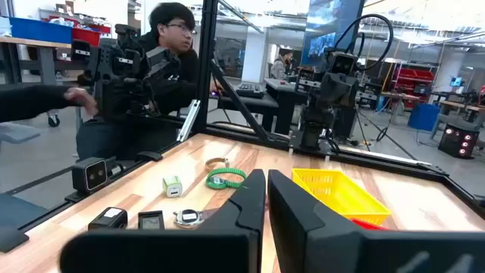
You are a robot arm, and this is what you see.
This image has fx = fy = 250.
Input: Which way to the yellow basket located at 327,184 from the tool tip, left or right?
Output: right
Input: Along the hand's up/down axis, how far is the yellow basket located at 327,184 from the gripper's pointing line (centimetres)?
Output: down: 20.7 centimeters
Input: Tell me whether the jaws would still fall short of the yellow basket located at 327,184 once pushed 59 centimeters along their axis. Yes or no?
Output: no
